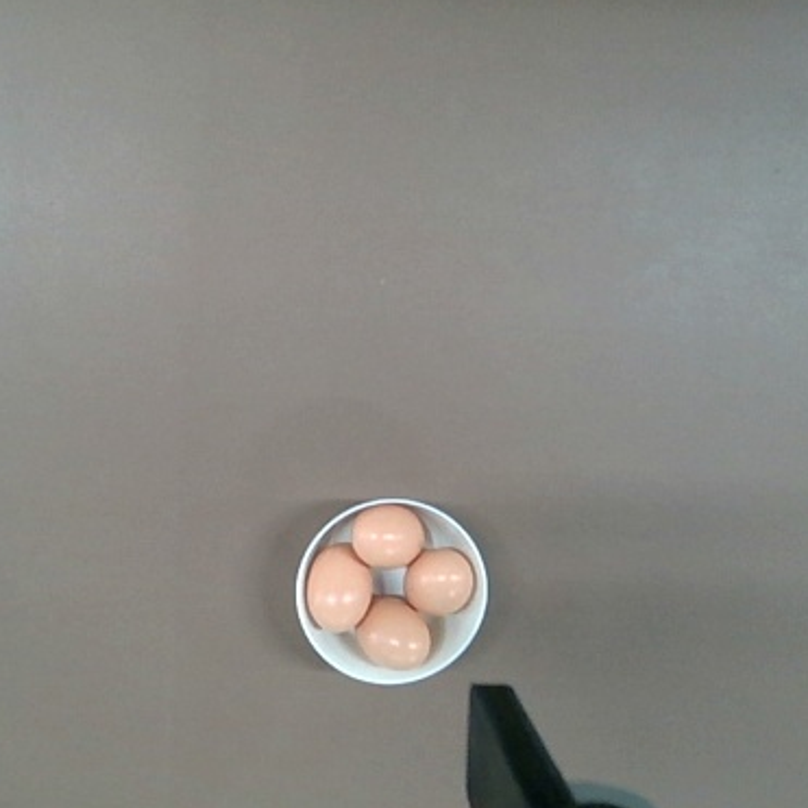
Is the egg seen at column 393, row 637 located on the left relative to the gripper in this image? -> Nope.
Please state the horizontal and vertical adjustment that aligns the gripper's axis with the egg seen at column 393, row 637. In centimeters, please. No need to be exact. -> 8 cm to the right; 12 cm down.
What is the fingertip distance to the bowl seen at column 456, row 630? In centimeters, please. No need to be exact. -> 40 cm.
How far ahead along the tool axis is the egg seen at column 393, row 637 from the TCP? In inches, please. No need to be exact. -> 13 in.
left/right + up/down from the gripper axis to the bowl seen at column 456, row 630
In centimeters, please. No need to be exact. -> 12 cm to the right; 13 cm down.
